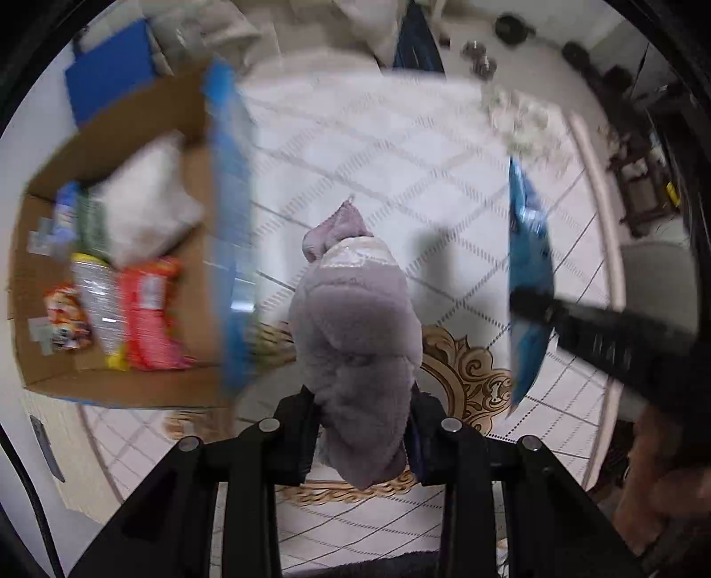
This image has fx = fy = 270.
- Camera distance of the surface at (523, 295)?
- 6.1 inches
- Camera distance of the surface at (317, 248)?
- 4.1 inches
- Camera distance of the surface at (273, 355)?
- 9.3 inches
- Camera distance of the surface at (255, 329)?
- 9.2 inches
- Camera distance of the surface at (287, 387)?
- 9.4 inches
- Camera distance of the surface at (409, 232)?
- 9.7 inches
